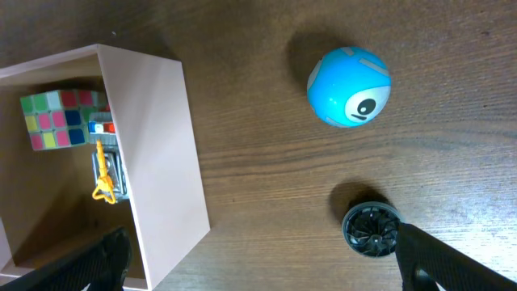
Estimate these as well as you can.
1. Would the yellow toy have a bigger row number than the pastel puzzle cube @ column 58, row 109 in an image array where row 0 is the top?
yes
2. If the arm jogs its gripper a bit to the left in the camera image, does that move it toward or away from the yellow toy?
toward
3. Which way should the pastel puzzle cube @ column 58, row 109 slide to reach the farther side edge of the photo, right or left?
right
